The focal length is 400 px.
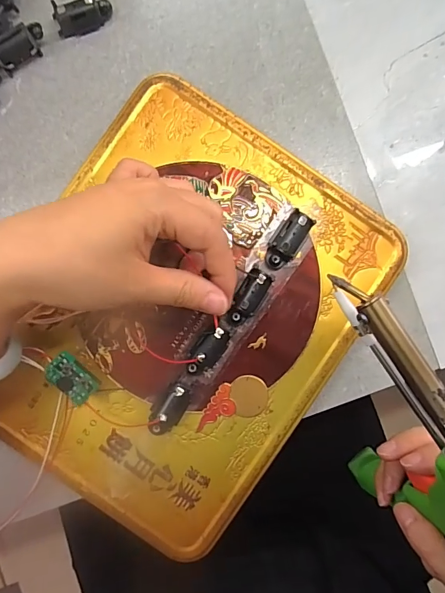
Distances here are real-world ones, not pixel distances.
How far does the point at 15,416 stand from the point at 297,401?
168 millimetres

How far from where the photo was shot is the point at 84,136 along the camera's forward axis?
25.7cm

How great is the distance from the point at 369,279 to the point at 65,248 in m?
0.172

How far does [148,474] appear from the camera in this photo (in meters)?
0.233

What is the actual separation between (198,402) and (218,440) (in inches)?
1.01

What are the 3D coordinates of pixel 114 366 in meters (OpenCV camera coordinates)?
(-0.065, 0.042, 0.237)

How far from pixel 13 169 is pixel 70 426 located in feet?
0.540

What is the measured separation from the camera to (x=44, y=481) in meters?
0.248

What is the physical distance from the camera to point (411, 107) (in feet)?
0.864

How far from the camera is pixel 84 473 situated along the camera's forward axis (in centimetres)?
23.2

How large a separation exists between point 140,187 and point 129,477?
0.165 m

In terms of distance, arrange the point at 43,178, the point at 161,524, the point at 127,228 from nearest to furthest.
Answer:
the point at 127,228 < the point at 161,524 < the point at 43,178

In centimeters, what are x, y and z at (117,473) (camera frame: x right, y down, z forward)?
(-6.2, 10.5, 23.2)

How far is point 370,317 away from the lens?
0.593ft

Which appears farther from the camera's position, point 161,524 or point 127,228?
point 161,524

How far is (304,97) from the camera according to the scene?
26.1 cm

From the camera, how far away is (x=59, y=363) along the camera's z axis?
0.717ft

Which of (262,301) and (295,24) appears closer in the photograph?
(262,301)

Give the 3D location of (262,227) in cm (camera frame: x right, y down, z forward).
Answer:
(2.4, -4.1, 24.3)

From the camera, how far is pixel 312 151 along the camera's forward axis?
0.852ft

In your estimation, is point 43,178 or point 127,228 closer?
point 127,228

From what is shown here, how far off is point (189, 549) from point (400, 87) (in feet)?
1.031

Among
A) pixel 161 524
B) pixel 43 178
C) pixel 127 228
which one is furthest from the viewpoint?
pixel 43 178
